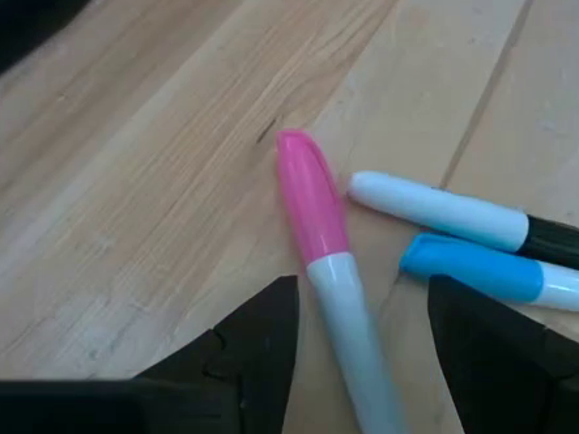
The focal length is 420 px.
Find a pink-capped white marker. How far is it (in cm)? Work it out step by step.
Location: (323, 264)
Edges: (318, 301), (362, 288)
Size in the image = √((362 − 318)² + (301 − 288)²) = 46 px
True size ≈ 1.0 cm
Depth = focal length × true size ÷ size in the image = 420 × 1.0 ÷ 46 = 9.1 cm
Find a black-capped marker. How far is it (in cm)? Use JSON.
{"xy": [496, 226], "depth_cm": 10.6}
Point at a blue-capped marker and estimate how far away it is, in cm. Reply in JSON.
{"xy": [535, 279], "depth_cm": 10.2}
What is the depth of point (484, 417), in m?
0.078
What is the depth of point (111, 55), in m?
0.113
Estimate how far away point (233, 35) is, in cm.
12.2
